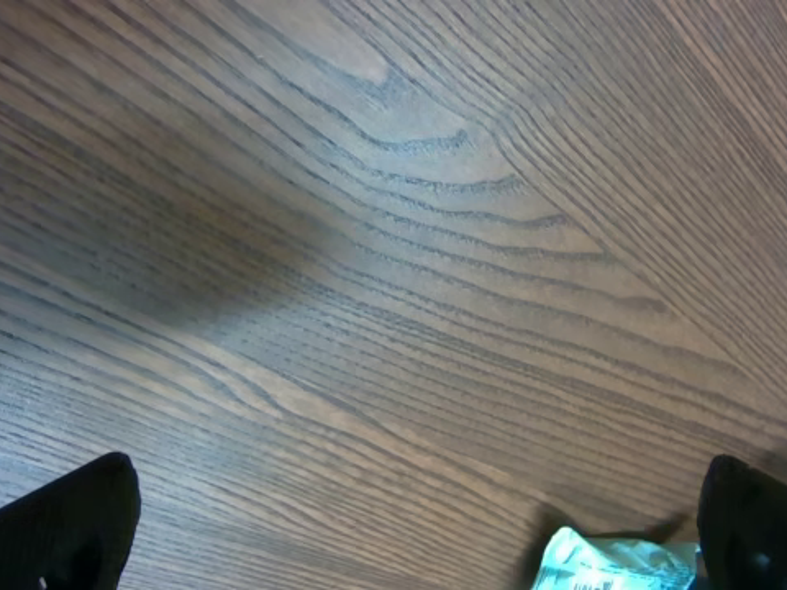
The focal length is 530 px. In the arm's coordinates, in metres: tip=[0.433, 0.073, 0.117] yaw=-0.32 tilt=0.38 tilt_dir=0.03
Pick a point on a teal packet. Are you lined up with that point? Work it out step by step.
Teal packet: at (589, 564)
Going straight down, the gripper lands at: (297, 284)
Error right in the picture ≈ 0.159 m
Error up in the picture ≈ -0.190 m
Picture right, in the arm's axes = (cos(yaw), sin(yaw)) = (cos(-0.32), sin(-0.32)) = (0.949, -0.315)
Picture up, in the arm's axes = (-sin(yaw), cos(yaw)) = (0.315, 0.949)
Move = error right * picture right + error up * picture up = 0.159 * (0.949, -0.315) + (-0.190) * (0.315, 0.949) = (0.091, -0.230) m
Target = tip + move = (0.433, 0.073) + (0.091, -0.230) = (0.524, -0.157) m
Distance to move = sqrt(0.091^2 + (-0.230)^2) = 0.247 m
Lined up (within 0.02 m)? 0.247 >= 0.02, so no
